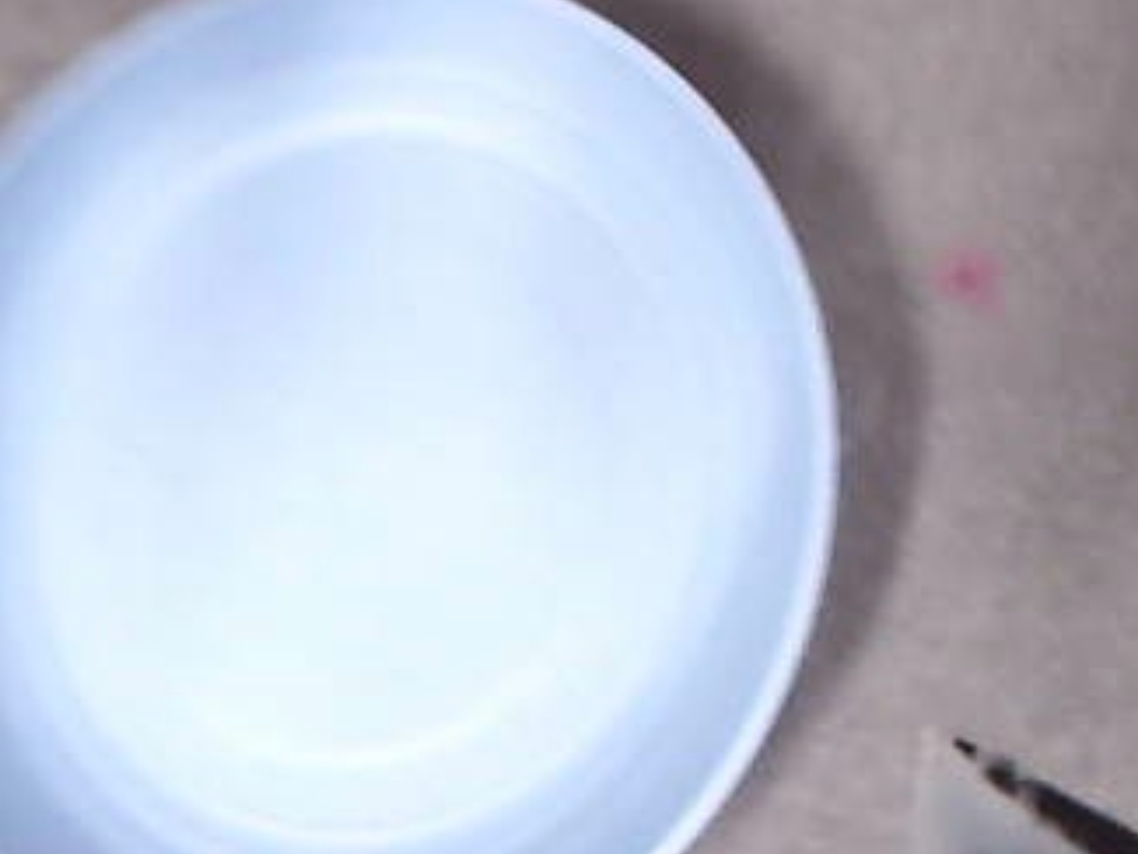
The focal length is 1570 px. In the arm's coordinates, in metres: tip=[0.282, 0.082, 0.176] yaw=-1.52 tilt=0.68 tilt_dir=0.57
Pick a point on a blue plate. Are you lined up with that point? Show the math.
Blue plate: at (348, 477)
Going straight down, the gripper lands at: (724, 788)
Gap right in the picture ~ -0.077 m
Gap up in the picture ~ 0.061 m
Picture right, in the arm's axes = (cos(yaw), sin(yaw)) = (cos(-1.52), sin(-1.52)) = (0.051, -0.999)
Picture up, in the arm's axes = (-sin(yaw), cos(yaw)) = (0.999, 0.051)
Move = gap right * picture right + gap up * picture up = -0.077 * (0.051, -0.999) + 0.061 * (0.999, 0.051) = (0.057, 0.080) m
Goal = tip + move = (0.282, 0.082) + (0.057, 0.080) = (0.339, 0.162) m
Distance to move = sqrt(0.057**2 + 0.080**2) = 0.098 m
Lined up (within 0.02 m)? 0.098 >= 0.02, so no
